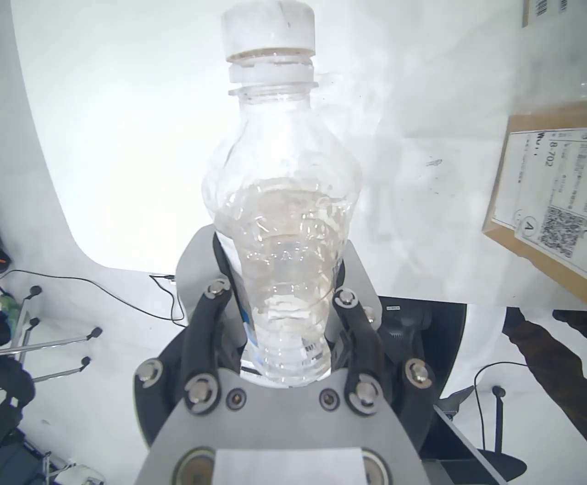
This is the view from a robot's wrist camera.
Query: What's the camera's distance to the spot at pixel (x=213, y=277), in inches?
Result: It's roughly 3.8 inches from the lens.
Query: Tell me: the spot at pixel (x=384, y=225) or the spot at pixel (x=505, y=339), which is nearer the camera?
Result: The spot at pixel (x=384, y=225) is nearer the lens.
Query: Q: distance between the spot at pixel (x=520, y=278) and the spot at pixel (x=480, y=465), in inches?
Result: Approximately 22.4 inches.
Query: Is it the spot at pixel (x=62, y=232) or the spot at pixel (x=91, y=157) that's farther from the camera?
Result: The spot at pixel (x=62, y=232) lies farther out.
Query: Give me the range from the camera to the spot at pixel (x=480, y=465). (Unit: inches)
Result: Approximately 17.2 inches.
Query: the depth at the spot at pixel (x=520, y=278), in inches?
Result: 8.5 inches or so.
